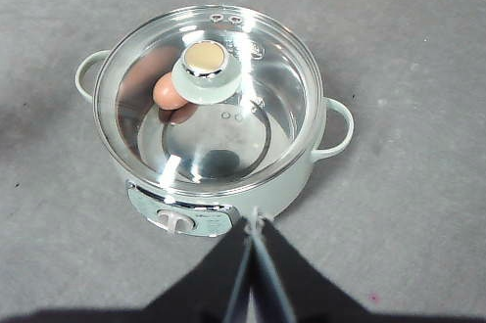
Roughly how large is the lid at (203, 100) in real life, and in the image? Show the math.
Actual span ~ 23.2 cm
Endpoints: (95, 100), (318, 100)
Span in pixels = 318 - 95 = 223 px
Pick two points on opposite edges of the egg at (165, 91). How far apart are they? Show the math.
Actual span ~ 3.9 cm
Endpoints: (158, 80), (175, 108)
Span in pixels = sqrt((175 - 158)**2 + (108 - 80)**2) = 33 px
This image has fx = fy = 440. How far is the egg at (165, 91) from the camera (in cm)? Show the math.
Distance from the camera = focal length * actual span / span in pixels = 440 * 3.9 / 33 = 52.0 cm
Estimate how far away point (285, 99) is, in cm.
52.6
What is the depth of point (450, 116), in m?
0.61
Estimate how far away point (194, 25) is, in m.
0.52
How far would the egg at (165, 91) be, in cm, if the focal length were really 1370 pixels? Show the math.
Distance from the camera = focal length * actual span / span in pixels = 1370 * 3.9 / 33 = 161.9 cm
